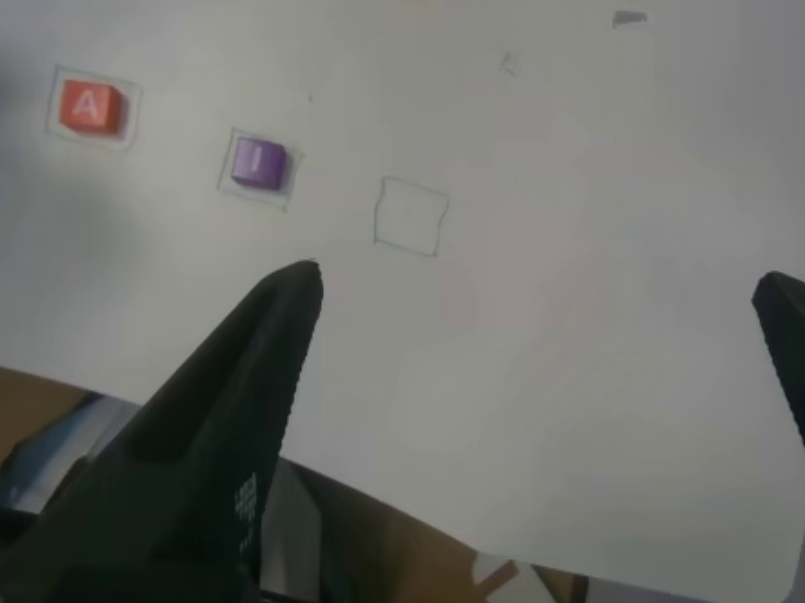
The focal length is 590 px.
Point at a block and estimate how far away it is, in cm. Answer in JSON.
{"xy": [89, 98], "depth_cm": 38.8}
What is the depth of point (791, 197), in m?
0.475
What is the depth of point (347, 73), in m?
0.429
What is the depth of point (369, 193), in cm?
42.8
